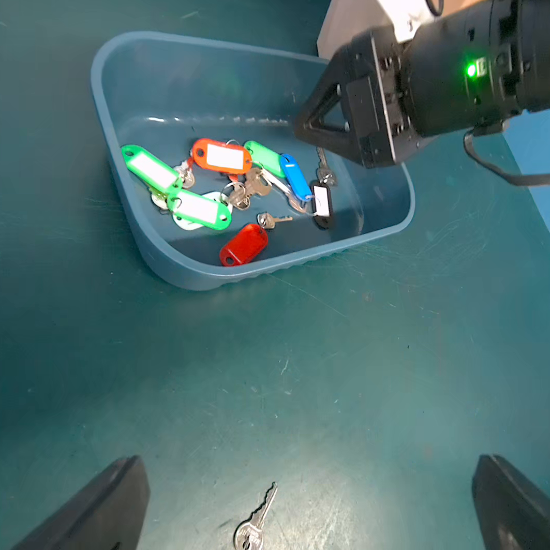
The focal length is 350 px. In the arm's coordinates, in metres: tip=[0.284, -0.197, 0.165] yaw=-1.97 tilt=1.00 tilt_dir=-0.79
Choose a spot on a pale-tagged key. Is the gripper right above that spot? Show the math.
Pale-tagged key: at (252, 531)
Going straight down, the gripper lands at: (185, 441)
Error right in the picture ~ 0.048 m
Error up in the picture ~ -0.049 m
Picture right, in the arm's axes = (cos(yaw), sin(yaw)) = (cos(-1.97), sin(-1.97)) = (-0.389, -0.921)
Picture up, in the arm's axes = (-sin(yaw), cos(yaw)) = (0.921, -0.389)
Move = error right * picture right + error up * picture up = 0.048 * (-0.389, -0.921) + (-0.049) * (0.921, -0.389) = (-0.064, -0.025) m
Target = tip + move = (0.284, -0.197) + (-0.064, -0.025) = (0.220, -0.222) m
Distance to move = sqrt((-0.064)**2 + (-0.025)**2) = 0.069 m
Lined up (within 0.02 m)? 0.069 >= 0.02, so no
